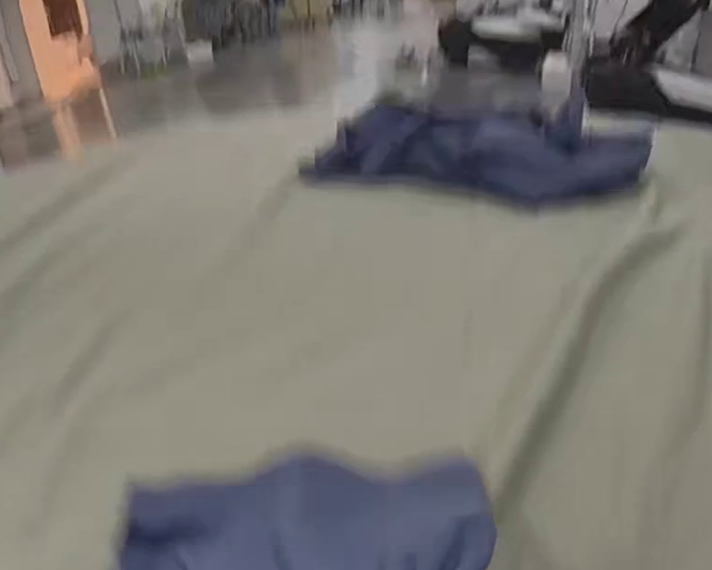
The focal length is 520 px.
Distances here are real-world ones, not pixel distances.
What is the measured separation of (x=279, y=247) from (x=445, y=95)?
2899 mm

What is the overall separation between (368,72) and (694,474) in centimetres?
401.7

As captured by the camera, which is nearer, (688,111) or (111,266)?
(111,266)

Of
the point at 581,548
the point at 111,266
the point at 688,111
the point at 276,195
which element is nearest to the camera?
the point at 581,548

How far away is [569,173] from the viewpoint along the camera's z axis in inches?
18.56

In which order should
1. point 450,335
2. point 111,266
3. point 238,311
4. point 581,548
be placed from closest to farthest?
point 581,548, point 450,335, point 238,311, point 111,266

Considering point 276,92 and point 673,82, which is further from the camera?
point 276,92

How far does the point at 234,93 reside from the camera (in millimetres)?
3838

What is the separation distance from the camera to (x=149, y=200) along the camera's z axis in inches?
22.76

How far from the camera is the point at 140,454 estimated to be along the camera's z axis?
256 millimetres

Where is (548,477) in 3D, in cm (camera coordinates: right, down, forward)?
(8.9, 8.6, 21.8)

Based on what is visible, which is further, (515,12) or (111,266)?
(515,12)

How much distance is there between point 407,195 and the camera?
1.625 feet

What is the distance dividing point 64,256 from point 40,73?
7707 mm

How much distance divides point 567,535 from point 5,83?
27.754ft

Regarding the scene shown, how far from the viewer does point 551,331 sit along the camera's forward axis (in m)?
0.307

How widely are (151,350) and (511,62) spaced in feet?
12.404

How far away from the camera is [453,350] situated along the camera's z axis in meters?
0.301

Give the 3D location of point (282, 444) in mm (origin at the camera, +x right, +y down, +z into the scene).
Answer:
(-38, 78, 252)

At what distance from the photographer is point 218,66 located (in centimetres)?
524.2

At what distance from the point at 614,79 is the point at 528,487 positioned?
226.1cm

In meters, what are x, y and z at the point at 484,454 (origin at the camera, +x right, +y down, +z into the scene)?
(0.061, 0.079, 0.234)

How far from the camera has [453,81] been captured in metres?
3.342
